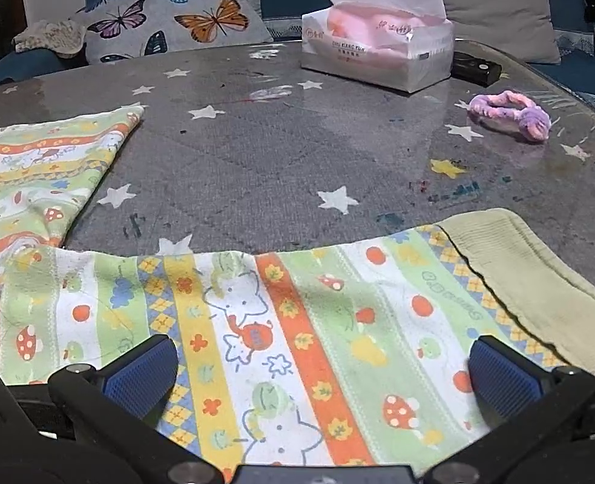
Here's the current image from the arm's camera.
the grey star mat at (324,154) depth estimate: 0.27 m
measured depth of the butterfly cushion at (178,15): 1.32 m
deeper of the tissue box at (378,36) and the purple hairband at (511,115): the tissue box
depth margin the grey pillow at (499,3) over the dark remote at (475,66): 1.11 m
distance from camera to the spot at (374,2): 0.36 m
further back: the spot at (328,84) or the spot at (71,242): the spot at (328,84)
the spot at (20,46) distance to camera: 1.15 m
